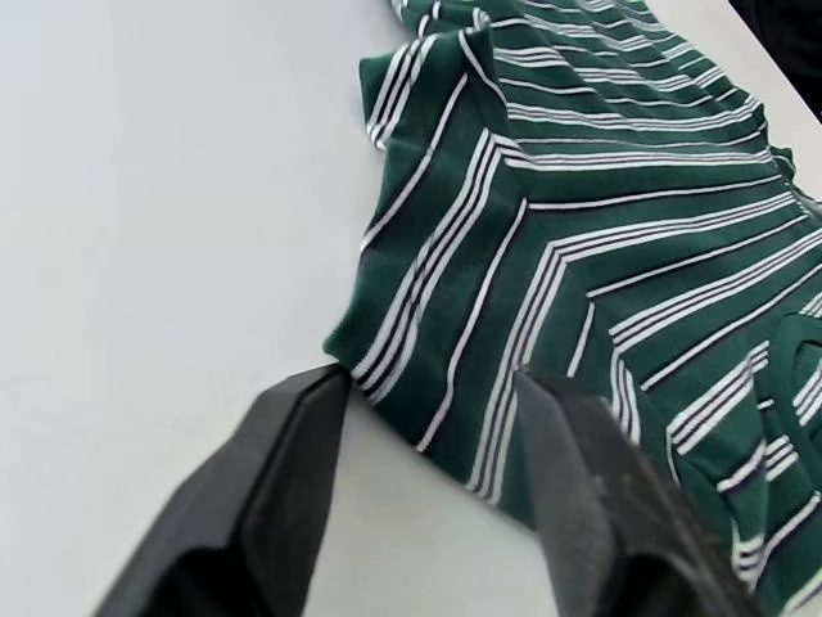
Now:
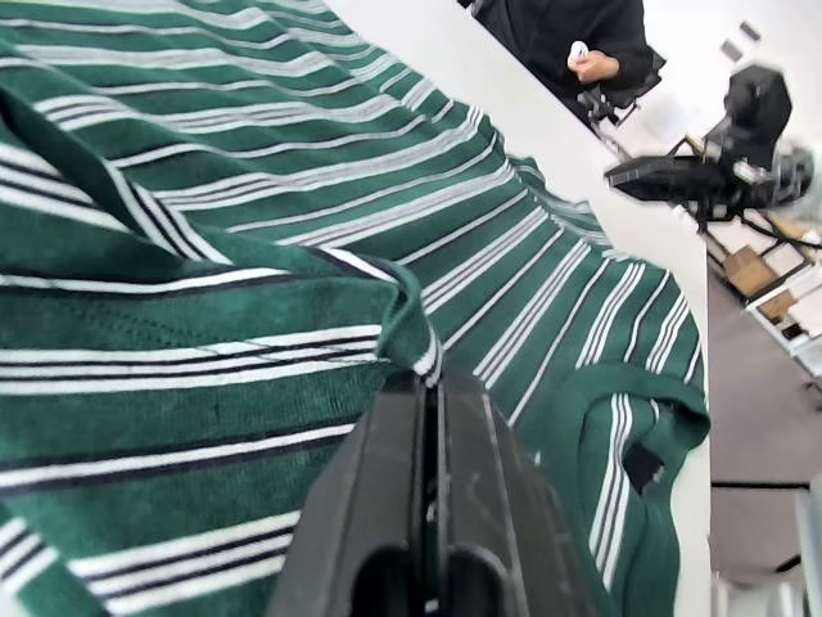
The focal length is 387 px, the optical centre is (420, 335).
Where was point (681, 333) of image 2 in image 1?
out of view
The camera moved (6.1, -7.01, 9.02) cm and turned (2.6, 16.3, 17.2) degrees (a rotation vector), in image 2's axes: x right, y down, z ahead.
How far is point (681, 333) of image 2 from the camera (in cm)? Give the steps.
Same point in image 1: out of view, so can't triangulate
Depth ≈ 27.6 cm
